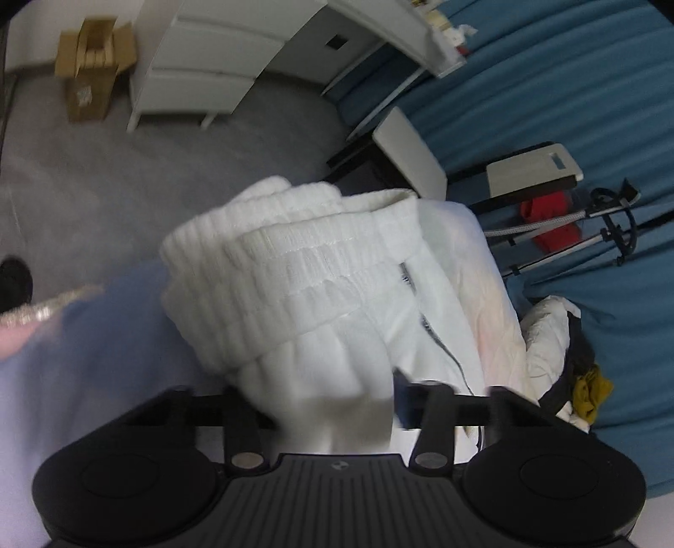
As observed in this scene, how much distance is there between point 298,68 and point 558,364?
1.86 meters

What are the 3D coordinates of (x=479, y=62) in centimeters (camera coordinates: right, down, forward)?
(68.7, -105.4, 118.5)

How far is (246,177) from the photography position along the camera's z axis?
1.07 meters

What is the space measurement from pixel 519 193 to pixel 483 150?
1.812ft

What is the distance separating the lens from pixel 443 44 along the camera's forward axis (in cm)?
98.6

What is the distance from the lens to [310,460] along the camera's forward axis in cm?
6.0

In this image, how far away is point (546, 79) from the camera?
3.348 feet

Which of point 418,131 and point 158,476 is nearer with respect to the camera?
point 158,476

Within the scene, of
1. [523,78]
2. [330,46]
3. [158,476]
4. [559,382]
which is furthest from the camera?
[330,46]

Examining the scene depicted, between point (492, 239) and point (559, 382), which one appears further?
point (492, 239)

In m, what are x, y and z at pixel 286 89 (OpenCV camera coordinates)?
(-0.258, -0.947, 1.412)

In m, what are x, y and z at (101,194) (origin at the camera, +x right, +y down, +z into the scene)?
(-0.652, -0.230, 0.681)

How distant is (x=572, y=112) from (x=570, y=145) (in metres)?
0.16

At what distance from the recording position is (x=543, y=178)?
0.85 m

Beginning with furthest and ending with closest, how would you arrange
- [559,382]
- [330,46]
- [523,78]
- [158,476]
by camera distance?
[330,46] > [523,78] > [559,382] > [158,476]

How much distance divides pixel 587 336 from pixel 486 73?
54.29 inches

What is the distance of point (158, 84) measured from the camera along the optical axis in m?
0.68

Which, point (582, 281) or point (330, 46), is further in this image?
point (330, 46)

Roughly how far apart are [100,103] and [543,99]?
1.72m

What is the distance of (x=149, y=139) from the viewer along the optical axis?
32.85 inches

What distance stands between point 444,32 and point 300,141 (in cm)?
80.1

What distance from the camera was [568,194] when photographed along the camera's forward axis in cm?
103.6

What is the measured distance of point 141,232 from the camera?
750mm
